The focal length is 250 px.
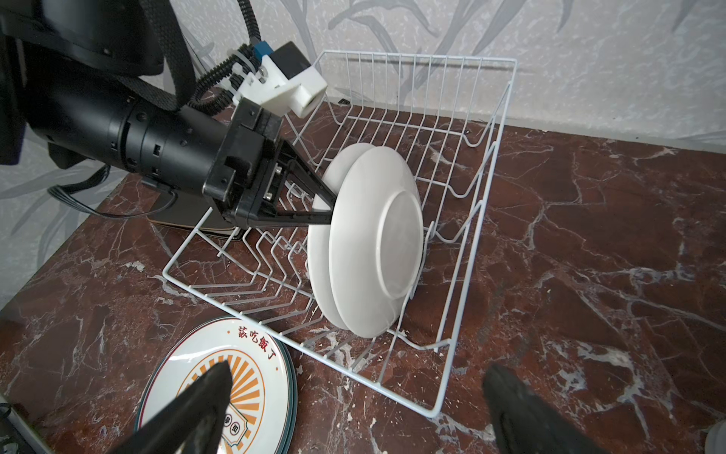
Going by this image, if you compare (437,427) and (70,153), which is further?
(437,427)

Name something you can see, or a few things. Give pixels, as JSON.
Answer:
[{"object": "dish rack", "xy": [416, 59]}]

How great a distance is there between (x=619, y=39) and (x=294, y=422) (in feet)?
2.101

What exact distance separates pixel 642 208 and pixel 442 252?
282 millimetres

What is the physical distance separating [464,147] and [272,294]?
0.408 metres

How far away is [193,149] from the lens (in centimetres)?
16.9

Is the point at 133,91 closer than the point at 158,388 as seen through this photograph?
Yes

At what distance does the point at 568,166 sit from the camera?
1.340 feet

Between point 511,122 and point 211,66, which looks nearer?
point 511,122

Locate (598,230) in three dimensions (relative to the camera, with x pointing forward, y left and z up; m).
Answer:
(0.355, -0.342, -0.001)

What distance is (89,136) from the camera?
0.508ft

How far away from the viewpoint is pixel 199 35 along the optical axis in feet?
2.127

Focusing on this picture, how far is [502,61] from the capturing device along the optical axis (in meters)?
0.433

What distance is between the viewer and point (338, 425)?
30.4 centimetres

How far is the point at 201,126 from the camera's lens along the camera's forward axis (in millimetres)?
174

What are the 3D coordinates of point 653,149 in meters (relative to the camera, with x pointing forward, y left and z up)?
(0.396, -0.466, 0.116)

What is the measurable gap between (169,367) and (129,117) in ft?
1.059

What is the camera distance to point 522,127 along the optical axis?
461 millimetres
